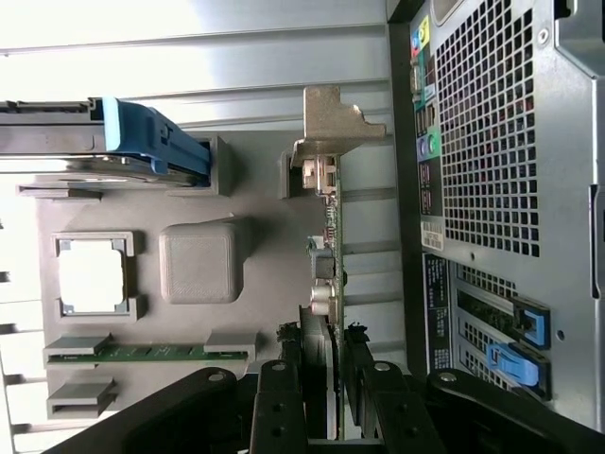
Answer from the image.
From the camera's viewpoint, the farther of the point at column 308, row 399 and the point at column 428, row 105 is the point at column 428, row 105.
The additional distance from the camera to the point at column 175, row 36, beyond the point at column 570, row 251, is 14.3 cm.
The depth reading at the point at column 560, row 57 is 12.2 cm.
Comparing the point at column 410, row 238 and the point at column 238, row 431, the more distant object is the point at column 410, row 238.
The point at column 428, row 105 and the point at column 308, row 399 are 19.1 cm apart.
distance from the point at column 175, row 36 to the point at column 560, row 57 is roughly 24.4 cm
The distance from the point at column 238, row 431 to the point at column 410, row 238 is 19.8 cm.
